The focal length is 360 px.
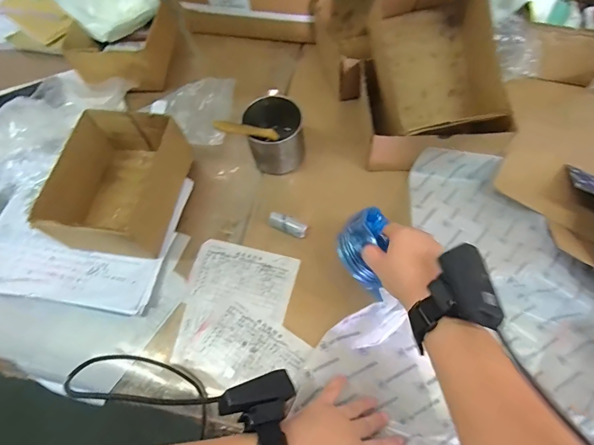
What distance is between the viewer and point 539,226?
1.610 ft

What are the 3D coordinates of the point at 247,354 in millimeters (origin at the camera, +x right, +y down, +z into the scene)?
(-64, 171, 467)

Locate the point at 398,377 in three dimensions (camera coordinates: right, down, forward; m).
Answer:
(0.127, 0.193, 0.443)

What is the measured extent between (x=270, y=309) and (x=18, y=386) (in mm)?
2250

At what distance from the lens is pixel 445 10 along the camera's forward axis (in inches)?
20.97

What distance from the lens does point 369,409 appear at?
1.381 feet

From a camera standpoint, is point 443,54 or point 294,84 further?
point 294,84

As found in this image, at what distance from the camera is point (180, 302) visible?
1.655 ft

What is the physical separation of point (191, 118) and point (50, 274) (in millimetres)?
334

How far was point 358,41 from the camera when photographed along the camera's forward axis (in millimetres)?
670

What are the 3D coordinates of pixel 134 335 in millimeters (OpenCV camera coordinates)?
(-223, 155, 501)

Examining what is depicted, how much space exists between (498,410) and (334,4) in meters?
0.644

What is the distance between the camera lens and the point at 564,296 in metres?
0.424

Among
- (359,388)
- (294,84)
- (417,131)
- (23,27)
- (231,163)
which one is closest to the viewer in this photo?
(359,388)

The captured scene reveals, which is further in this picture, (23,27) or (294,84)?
(23,27)

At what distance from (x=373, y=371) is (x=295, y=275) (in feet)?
0.529

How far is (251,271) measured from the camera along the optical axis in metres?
0.518

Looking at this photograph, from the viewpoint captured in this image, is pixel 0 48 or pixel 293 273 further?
pixel 0 48

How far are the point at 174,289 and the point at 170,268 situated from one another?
0.107ft

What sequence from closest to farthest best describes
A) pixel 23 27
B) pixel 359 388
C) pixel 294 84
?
1. pixel 359 388
2. pixel 294 84
3. pixel 23 27

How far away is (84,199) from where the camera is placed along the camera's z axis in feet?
1.858

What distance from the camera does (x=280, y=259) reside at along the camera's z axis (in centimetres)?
52.1

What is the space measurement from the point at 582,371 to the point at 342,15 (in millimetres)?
660
